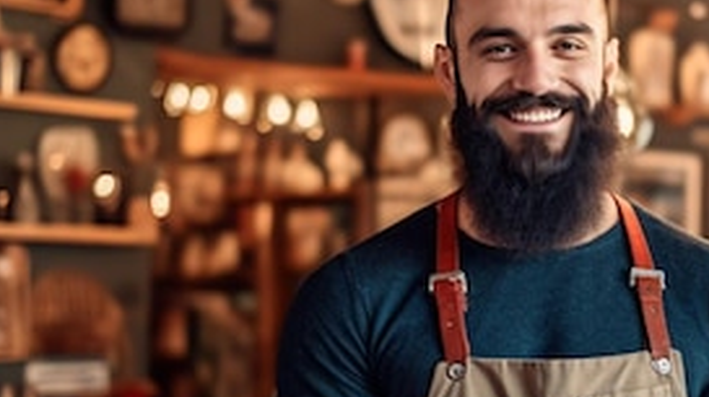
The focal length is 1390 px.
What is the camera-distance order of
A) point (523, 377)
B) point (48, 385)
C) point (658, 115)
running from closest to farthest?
point (523, 377) → point (48, 385) → point (658, 115)

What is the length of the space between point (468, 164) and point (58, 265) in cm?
398

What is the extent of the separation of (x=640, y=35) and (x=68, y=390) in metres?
3.38

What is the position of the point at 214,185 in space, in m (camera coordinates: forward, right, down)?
(8.45, -0.83, -0.08)

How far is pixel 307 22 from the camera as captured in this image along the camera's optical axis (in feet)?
20.7

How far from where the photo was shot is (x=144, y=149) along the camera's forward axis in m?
5.89

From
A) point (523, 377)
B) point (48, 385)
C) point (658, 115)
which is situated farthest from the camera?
point (658, 115)

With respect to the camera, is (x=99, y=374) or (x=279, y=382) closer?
(x=279, y=382)

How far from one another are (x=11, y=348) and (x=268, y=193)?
244 centimetres

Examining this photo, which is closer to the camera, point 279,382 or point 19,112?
point 279,382

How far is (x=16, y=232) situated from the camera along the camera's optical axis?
17.3ft

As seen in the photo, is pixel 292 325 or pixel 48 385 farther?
pixel 48 385

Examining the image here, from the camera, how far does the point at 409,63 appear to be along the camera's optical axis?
6.46 m

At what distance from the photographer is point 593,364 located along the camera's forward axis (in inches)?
66.0

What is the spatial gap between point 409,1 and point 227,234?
234cm

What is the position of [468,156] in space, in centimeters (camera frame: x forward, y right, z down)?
(179, 15, -5)

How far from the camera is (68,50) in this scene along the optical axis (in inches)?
220

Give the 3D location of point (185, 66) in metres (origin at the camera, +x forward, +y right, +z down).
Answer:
(6.19, -0.73, -0.58)

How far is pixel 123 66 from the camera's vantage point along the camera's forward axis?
5.74 meters

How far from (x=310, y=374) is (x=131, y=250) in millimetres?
4058

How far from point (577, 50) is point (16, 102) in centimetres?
391

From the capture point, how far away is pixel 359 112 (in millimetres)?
6984

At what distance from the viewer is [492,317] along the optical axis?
5.72 ft
